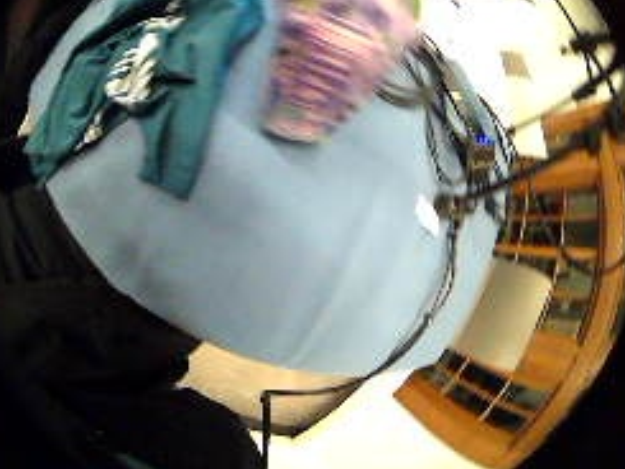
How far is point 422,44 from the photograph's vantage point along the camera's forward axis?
162mm

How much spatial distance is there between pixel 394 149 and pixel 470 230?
20.1cm

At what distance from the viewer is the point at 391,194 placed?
191mm

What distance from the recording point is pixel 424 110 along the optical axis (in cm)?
19.7

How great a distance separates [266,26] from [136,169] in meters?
0.203

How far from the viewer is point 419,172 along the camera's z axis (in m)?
0.201

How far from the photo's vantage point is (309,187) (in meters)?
0.164

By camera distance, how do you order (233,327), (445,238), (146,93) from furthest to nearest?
1. (445,238)
2. (233,327)
3. (146,93)

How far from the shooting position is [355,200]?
0.179 m

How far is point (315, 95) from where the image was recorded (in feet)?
0.260

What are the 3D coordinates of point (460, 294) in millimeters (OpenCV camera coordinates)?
(243, 109, 272)

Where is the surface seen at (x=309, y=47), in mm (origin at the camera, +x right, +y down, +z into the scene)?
(1, -71, 51)

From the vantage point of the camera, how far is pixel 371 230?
7.44 inches

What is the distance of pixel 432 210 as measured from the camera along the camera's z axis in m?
0.217

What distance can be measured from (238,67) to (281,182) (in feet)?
0.400

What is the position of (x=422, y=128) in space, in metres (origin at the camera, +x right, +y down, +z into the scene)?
(0.140, -0.124, 0.197)

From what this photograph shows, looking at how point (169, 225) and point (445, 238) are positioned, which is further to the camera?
point (445, 238)

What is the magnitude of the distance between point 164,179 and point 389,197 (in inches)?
8.22

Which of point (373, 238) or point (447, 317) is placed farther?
point (447, 317)

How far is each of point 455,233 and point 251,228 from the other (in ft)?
0.836

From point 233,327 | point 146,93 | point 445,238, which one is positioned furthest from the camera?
point 445,238

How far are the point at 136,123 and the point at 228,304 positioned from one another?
0.182 meters
